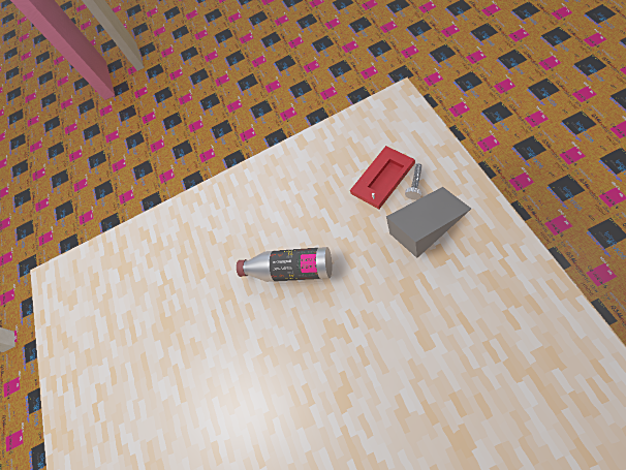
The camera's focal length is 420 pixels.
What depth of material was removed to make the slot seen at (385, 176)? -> 10 mm
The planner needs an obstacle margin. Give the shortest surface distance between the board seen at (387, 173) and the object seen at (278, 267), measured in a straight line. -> 119 mm
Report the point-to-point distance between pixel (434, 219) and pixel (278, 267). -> 272 mm
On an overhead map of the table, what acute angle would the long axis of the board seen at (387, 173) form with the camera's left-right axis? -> 51°
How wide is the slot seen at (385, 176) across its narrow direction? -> 33 mm
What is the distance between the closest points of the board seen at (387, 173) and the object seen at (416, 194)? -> 9 mm
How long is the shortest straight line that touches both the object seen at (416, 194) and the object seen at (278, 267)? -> 168 mm
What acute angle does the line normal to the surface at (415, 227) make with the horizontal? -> 64°
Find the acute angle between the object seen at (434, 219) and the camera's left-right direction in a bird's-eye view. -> 39°
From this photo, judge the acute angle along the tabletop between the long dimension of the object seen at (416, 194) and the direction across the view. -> 74°
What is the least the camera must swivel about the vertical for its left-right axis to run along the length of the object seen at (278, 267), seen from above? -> 2°
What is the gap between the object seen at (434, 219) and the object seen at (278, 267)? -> 108 mm
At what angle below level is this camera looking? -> 59°
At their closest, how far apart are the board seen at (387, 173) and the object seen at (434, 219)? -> 50 mm
